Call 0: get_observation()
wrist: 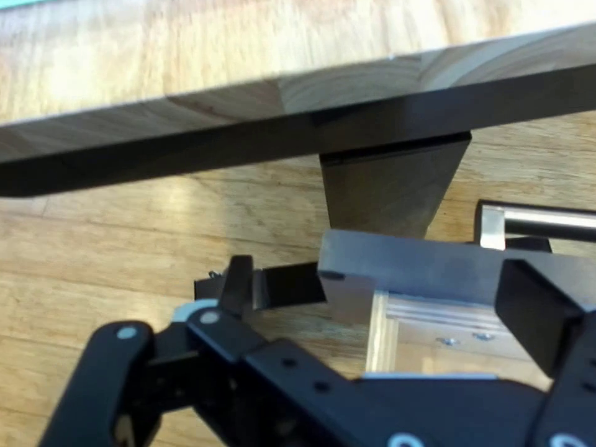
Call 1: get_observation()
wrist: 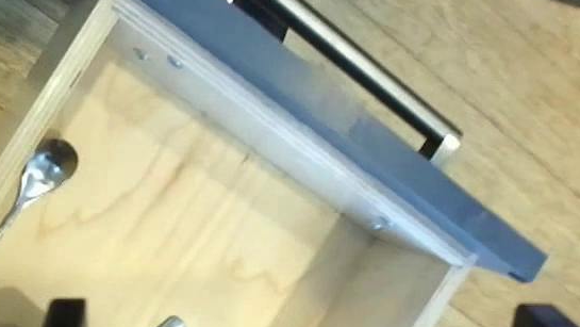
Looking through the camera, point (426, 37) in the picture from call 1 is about 127 centimeters away.
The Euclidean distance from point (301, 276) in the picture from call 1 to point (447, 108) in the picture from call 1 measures 90 centimeters.
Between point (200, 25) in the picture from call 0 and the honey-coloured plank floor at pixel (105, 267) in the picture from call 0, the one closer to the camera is point (200, 25) in the picture from call 0.
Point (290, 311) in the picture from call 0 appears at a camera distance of 91 centimeters.
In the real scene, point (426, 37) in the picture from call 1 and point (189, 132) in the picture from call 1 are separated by 91 centimeters, point to point.
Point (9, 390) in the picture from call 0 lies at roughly 92 centimeters from the camera.
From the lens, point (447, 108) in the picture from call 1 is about 130 centimeters away.
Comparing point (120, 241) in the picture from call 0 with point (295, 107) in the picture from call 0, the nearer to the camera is point (295, 107) in the picture from call 0.
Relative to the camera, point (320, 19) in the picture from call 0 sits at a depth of 20 centimeters.
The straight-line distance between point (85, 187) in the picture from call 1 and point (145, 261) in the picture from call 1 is 5 centimeters.
